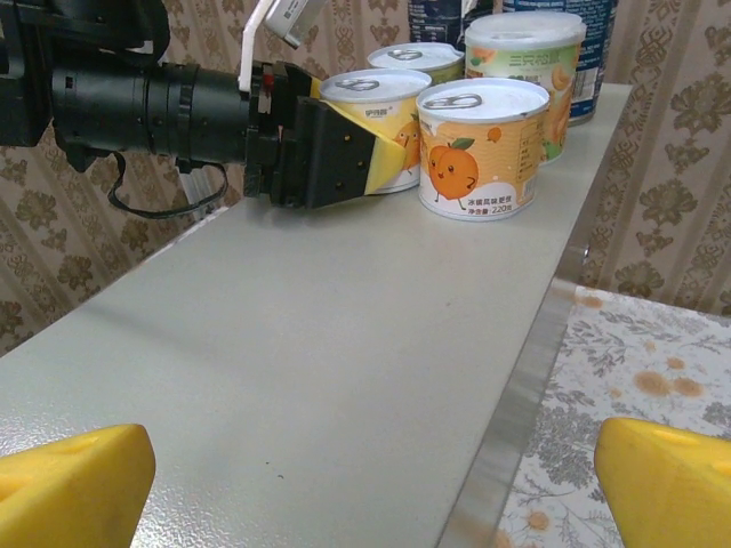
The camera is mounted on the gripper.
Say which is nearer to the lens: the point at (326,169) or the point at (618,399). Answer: The point at (326,169).
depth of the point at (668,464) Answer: 7.2 centimeters.
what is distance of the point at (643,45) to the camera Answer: 52.7 centimeters.
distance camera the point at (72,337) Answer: 21.2 centimeters.
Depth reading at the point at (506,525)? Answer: 45.2 centimeters.
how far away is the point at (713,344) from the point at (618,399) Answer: 18.4 centimeters.
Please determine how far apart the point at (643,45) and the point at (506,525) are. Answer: 56.8 centimeters.
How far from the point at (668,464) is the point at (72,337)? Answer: 23.8 centimeters.
